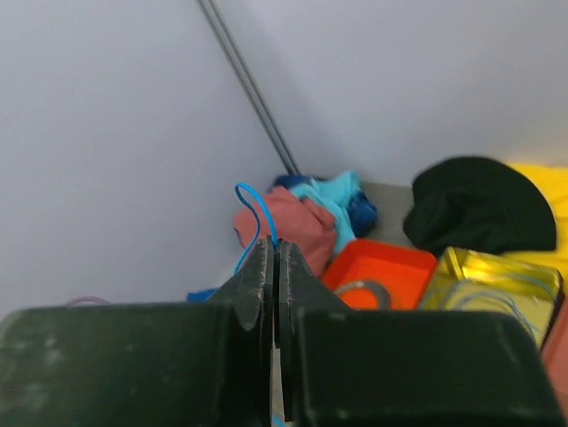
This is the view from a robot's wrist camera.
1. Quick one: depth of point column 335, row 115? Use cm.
roughly 87.2 centimetres
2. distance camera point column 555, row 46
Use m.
roughly 0.519 metres
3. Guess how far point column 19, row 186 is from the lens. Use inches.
roughly 25.5 inches
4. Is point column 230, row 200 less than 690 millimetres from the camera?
no
